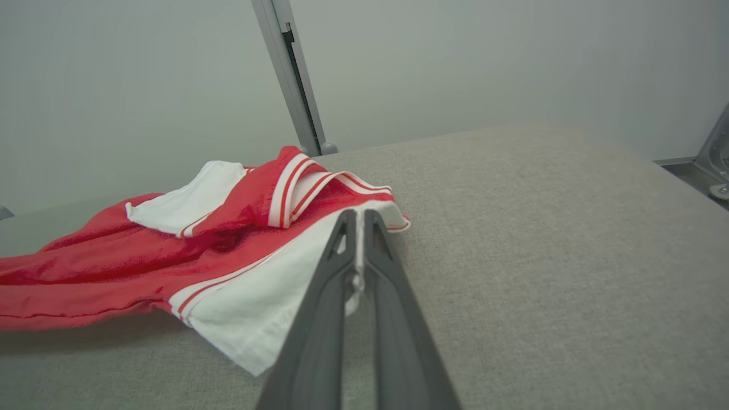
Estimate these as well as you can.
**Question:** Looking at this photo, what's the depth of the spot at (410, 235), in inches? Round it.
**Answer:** 9 in, roughly.

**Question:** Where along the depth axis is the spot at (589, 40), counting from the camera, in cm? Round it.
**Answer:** The depth is 53 cm.

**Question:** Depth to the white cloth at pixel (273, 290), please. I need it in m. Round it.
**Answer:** Depth: 0.14 m.

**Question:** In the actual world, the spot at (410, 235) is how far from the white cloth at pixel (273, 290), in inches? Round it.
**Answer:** About 5 in, straight-line.

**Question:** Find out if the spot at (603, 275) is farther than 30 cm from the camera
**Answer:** no

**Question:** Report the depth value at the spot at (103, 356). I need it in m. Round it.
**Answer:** About 0.19 m from the camera.

